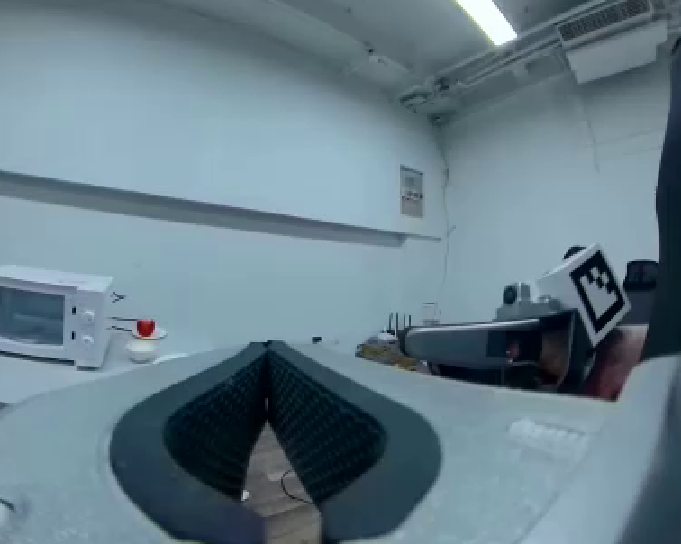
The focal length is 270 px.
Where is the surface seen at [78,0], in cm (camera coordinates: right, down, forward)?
(-189.7, -201.8, 77.1)

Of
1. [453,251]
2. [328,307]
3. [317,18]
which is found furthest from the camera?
[453,251]

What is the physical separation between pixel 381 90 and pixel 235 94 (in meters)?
1.828

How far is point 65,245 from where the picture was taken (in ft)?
4.083

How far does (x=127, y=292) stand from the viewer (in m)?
1.543

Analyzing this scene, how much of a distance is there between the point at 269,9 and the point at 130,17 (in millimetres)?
1166

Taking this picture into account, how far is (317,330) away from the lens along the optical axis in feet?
8.469

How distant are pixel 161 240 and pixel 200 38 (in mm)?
1701

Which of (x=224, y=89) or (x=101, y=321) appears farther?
(x=224, y=89)

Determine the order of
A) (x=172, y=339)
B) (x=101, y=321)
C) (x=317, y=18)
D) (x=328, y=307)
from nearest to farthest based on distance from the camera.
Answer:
(x=101, y=321) < (x=172, y=339) < (x=317, y=18) < (x=328, y=307)

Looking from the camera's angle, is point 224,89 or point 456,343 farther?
point 224,89

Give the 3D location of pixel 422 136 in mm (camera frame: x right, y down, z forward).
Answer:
(1124, -1684, 3265)

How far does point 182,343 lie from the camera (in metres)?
1.044

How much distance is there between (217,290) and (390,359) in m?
1.796

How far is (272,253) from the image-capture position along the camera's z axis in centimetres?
221.5

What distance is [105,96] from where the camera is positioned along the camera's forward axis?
114.0 centimetres

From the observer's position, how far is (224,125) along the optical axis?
171.2 centimetres

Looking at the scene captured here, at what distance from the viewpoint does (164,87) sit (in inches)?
54.55

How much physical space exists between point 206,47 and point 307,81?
3.229 ft

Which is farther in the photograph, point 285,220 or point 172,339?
point 285,220

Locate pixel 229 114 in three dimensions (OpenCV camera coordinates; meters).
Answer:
(-0.814, -1.202, 1.727)

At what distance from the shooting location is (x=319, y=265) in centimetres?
252.2

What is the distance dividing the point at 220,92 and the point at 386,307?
268.2 centimetres
